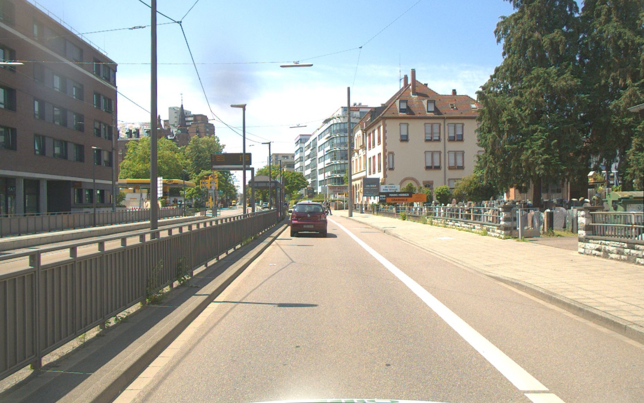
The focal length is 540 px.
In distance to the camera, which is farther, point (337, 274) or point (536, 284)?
point (337, 274)

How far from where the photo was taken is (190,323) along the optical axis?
6.55m

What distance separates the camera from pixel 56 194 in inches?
2046

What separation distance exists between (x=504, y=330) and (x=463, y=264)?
711cm

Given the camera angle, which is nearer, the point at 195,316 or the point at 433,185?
the point at 195,316

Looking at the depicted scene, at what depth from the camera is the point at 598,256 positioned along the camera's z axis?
41.7 ft

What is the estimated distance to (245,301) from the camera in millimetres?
8114

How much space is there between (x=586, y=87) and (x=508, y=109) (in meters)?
4.61

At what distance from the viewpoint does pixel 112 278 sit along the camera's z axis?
6.16 meters

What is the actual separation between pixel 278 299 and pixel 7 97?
42039 mm

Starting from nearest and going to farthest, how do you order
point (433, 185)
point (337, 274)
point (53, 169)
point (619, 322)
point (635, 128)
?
point (619, 322) → point (337, 274) → point (635, 128) → point (53, 169) → point (433, 185)

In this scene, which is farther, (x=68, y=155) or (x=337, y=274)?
(x=68, y=155)

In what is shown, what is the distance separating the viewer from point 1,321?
3.93m

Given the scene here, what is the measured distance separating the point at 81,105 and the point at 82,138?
319cm

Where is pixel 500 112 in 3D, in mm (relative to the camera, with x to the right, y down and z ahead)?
(8742, -4127, 27287)

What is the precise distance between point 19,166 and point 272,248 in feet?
112

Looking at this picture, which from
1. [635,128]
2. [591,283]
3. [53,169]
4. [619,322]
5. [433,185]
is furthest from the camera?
[433,185]

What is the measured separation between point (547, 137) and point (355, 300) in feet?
71.6

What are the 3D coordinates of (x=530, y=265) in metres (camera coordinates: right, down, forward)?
(4.53, 1.43, 12.07)

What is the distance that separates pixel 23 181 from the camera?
143 ft

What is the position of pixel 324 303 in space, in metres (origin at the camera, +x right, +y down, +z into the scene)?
(-0.03, 1.45, 7.87)

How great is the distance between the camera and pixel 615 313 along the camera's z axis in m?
6.82

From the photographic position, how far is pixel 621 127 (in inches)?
1066
